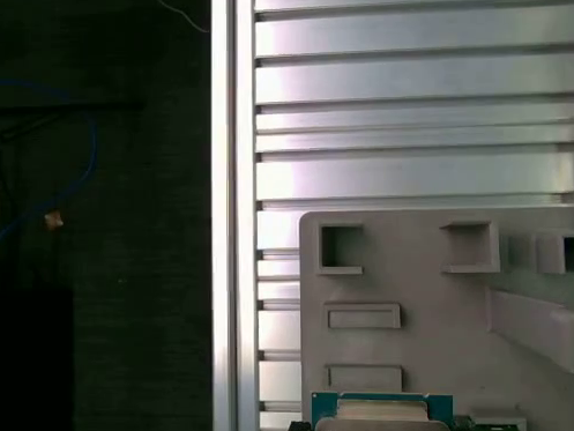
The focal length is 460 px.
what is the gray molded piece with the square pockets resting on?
the slotted metal surface
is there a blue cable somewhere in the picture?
yes, a blue cable curves along the left side over the dark area.
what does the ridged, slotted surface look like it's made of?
it looks like it's made of shiny metal, probably aluminum.
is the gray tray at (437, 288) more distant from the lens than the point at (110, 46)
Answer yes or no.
No.
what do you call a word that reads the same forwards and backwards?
it's called a palindrome, like "level".
